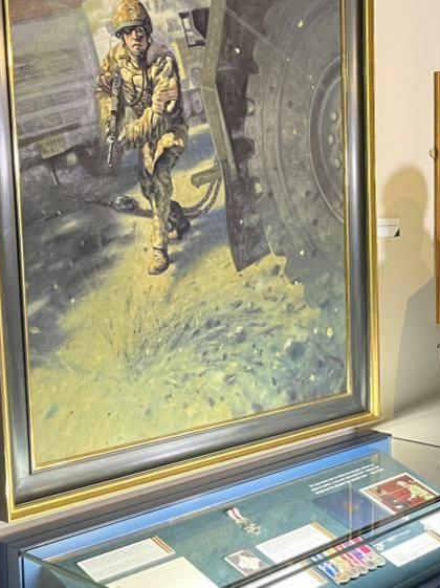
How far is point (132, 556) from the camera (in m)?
1.908
